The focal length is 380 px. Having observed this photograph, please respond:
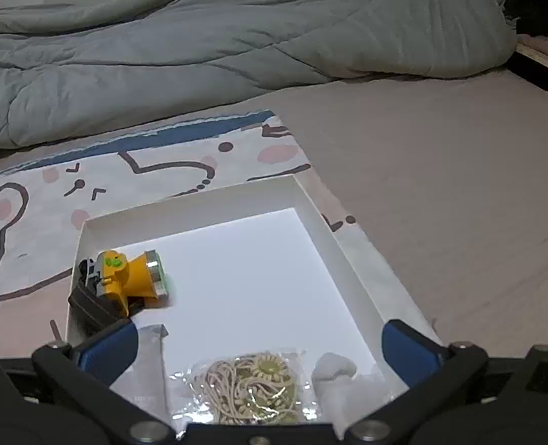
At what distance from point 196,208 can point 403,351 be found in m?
0.38

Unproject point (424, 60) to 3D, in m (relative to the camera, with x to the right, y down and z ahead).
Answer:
(0.384, -0.415, 0.847)

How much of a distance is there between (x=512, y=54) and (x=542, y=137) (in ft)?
1.50

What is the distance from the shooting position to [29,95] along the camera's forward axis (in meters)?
0.66

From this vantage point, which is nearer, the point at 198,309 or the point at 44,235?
the point at 198,309

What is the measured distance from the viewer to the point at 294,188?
1.540ft

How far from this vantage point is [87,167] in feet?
1.84

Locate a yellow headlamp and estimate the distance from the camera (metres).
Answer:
[131,276], 0.355 metres

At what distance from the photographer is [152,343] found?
0.33 m

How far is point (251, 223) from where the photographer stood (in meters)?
0.47

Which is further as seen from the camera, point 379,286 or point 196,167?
point 196,167

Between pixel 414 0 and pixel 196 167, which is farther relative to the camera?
pixel 414 0

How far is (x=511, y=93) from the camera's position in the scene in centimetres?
83.6

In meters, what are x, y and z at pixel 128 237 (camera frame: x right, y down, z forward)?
(-0.181, 0.019, 0.446)

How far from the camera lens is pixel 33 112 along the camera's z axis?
2.146 ft

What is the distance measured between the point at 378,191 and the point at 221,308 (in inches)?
11.67

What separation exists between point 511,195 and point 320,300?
38.8 cm

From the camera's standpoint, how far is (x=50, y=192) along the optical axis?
52.1 centimetres

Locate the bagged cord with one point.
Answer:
[255, 387]
